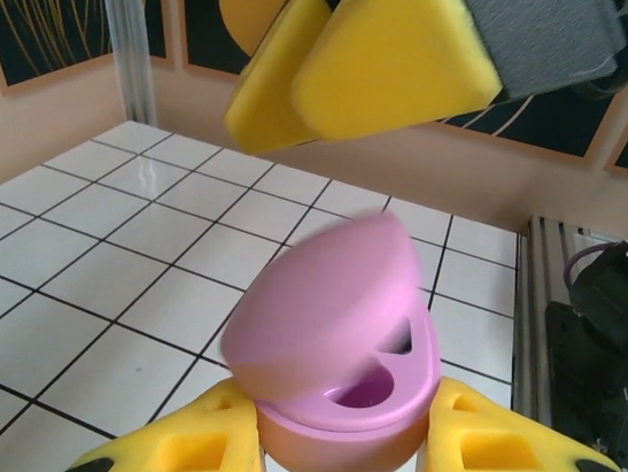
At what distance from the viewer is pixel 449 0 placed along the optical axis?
0.080 m

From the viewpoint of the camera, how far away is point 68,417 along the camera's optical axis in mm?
383

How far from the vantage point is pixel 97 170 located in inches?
27.30

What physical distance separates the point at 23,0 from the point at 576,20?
2.415 ft

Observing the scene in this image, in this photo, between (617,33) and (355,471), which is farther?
(617,33)

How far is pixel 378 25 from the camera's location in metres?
0.085

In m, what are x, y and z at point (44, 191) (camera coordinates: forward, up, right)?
(0.636, 0.061, -0.372)

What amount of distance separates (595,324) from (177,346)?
1.301ft

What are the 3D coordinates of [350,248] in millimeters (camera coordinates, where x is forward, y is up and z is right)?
(101, -3, 8)

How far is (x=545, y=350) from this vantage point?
1.592 ft

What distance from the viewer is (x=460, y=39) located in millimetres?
83

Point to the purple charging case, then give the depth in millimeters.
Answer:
(343, 369), 75 millimeters

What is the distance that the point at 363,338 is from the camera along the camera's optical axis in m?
0.076

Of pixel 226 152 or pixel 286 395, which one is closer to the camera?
pixel 286 395

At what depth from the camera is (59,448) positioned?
0.361m

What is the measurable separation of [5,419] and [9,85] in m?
0.467

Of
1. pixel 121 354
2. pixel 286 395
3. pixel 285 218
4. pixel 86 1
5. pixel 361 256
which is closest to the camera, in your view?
pixel 286 395

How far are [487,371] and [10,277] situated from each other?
52.1 cm
